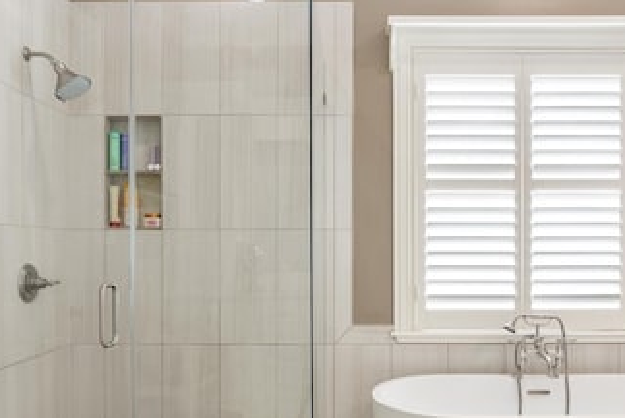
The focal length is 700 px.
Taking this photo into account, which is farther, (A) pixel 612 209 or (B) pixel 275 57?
(A) pixel 612 209

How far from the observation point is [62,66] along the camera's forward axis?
91.8 inches

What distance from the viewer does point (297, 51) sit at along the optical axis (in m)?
2.37

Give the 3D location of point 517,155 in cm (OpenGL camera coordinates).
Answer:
(96, 25, -326)

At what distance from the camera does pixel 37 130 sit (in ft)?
7.71

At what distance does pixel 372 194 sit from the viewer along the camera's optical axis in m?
3.32

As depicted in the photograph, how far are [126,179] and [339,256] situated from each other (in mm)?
1333

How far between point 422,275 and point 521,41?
118 centimetres

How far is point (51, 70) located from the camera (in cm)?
234

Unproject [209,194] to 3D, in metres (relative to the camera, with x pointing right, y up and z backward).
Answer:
(-0.32, 0.04, -2.25)

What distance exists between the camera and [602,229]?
3.23 meters

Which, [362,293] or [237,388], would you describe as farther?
[362,293]

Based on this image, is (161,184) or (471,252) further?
(471,252)

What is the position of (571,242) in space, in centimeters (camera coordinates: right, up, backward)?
(122, -16, -324)

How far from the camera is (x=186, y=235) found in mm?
2241

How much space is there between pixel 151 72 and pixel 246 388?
105cm

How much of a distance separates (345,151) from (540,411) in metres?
1.49

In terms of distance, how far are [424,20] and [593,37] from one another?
79 centimetres

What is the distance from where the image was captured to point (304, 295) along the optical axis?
2.30 m

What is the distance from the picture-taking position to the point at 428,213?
328 centimetres

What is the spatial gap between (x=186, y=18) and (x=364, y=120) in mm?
1221
